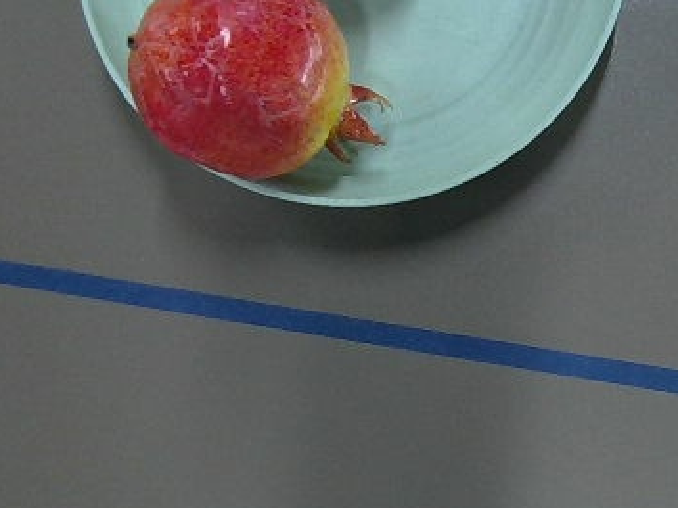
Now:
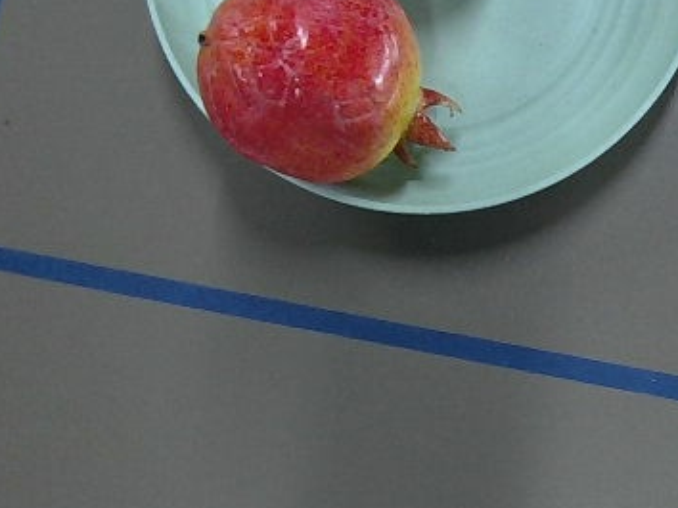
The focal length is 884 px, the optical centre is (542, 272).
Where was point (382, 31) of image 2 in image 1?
[304, 29]
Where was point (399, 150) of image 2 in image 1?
[331, 146]
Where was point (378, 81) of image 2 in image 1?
[302, 77]
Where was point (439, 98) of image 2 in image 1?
[369, 94]
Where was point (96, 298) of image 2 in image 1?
[43, 298]
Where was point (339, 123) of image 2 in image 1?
[265, 119]
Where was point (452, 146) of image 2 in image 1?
[383, 141]
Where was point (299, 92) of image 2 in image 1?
[224, 90]
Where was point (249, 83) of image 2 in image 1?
[176, 82]
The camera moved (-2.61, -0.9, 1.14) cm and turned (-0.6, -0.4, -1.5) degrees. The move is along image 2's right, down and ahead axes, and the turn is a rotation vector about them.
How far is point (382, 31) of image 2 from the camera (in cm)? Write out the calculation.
Same point in image 1: (304, 29)
Lens distortion: small
With the camera's turn undone = (304, 29) rotated by (0.6, 0.4, 1.5) degrees = (316, 13)
Shift in x = 316 - 382 = -66 px
Pixels from centre = 316 - 542 = -226 px
Depth = (focal length * move right - pixels from centre * move ahead) / shift = (884 * (-2.61) - (-226) * 1.14) / (-66) = (-2307.24 - (-257.64)) / (-66) = -2049.6 / (-66) = 31.1 cm
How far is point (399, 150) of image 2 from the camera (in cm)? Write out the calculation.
Same point in image 1: (331, 146)
Lens distortion: small
With the camera's turn undone = (331, 146) rotated by (0.6, 0.4, 1.5) degrees = (341, 131)
Shift in x = 341 - 399 = -58 px
Pixels from centre = 341 - 542 = -201 px
Depth = (focal length * move right - pixels from centre * move ahead) / shift = (884 * (-2.61) - (-201) * 1.14) / (-58) = (-2307.24 - (-229.14)) / (-58) = -2078.1 / (-58) = 35.8 cm
